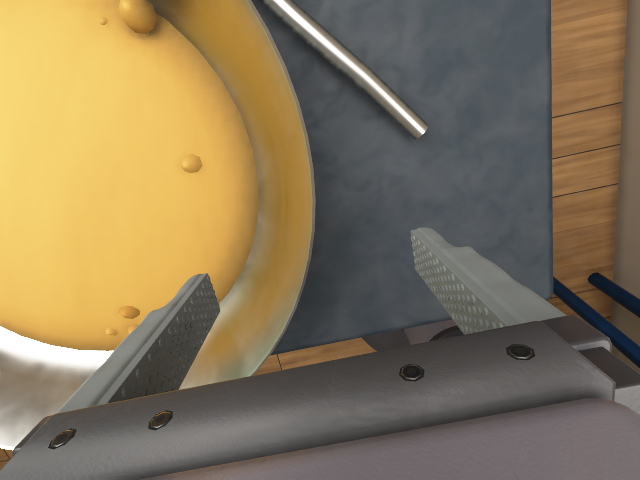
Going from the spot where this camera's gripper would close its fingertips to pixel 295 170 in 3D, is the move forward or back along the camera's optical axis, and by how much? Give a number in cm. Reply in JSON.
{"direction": "forward", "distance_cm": 8.5}

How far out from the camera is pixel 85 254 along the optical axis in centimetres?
30.2

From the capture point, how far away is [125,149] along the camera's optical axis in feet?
0.93

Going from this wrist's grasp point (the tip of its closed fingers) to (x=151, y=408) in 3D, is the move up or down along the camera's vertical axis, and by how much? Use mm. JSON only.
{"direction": "down", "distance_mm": 18}

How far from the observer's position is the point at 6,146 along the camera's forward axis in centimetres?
26.9

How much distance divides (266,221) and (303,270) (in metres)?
0.09

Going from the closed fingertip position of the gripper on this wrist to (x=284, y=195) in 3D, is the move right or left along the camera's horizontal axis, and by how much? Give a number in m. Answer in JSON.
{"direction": "left", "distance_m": 0.028}

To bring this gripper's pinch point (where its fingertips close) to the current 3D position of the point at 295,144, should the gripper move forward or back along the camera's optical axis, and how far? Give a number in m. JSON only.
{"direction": "forward", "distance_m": 0.071}

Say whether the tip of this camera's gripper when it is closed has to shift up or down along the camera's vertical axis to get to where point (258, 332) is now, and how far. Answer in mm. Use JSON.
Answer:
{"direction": "down", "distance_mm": 69}

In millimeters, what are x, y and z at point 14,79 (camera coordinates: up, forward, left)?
(127, 266, 242)

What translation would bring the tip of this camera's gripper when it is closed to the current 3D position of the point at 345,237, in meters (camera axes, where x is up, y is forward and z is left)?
(0.020, 0.205, -0.034)

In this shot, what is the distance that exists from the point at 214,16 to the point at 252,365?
0.945 feet

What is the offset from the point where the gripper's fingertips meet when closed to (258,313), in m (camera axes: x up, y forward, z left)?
(-0.054, 0.143, 0.056)

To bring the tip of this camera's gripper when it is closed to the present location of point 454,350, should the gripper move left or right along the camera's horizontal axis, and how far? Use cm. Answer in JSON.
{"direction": "right", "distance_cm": 3.1}

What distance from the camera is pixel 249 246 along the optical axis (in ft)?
1.14

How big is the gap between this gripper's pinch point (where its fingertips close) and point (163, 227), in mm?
188

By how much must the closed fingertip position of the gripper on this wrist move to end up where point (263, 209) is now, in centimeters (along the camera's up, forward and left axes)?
(4.8, 15.3, 5.2)

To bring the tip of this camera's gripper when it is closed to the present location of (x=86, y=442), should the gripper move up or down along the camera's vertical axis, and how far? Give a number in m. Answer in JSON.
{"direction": "down", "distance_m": 0.022}

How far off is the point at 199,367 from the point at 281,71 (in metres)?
0.29

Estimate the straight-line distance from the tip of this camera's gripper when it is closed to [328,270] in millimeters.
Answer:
218
